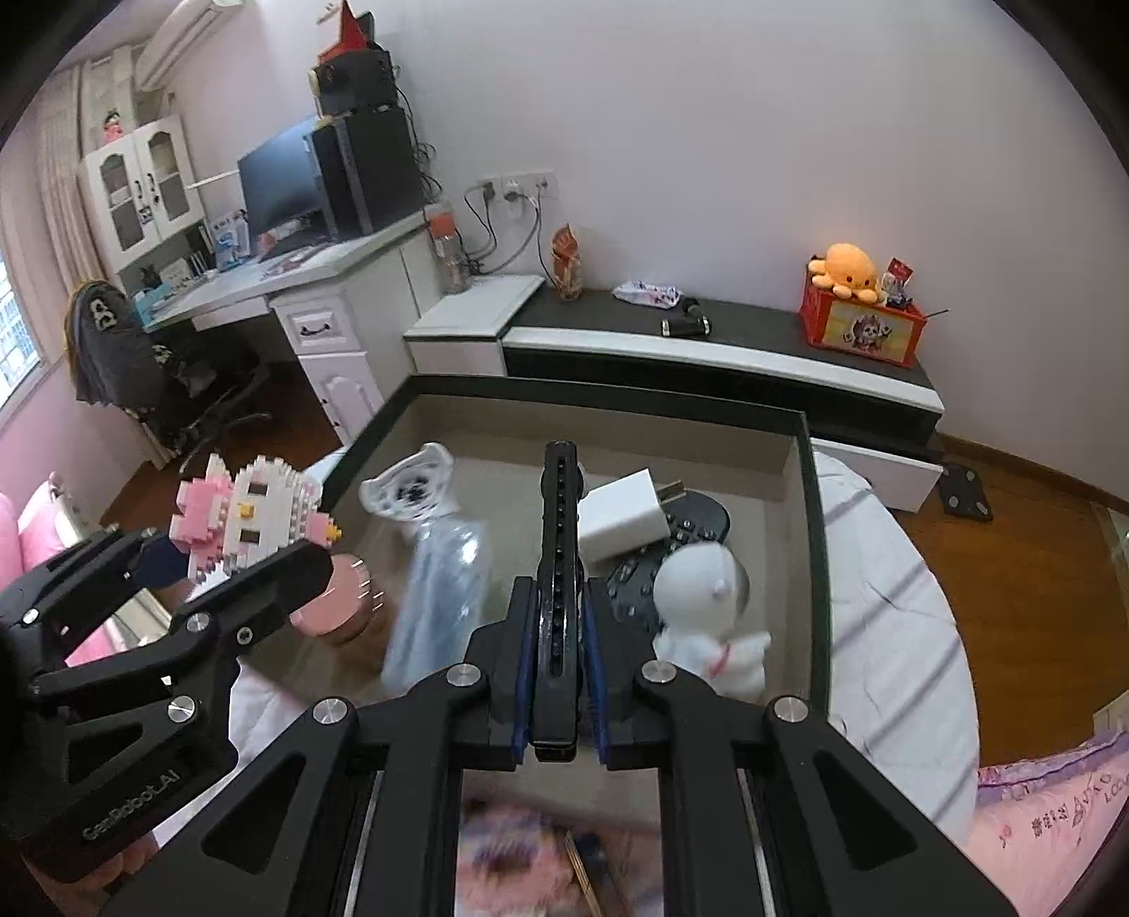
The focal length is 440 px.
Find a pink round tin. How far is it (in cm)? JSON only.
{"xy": [339, 607], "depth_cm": 18.2}
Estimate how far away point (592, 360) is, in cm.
104.2
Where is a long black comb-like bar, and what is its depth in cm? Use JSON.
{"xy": [559, 559], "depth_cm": 12.2}
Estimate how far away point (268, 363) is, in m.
2.02
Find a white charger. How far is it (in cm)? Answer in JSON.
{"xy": [624, 523], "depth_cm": 22.1}
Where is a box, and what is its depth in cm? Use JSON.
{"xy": [811, 537], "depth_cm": 19.1}
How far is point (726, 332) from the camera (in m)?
1.01
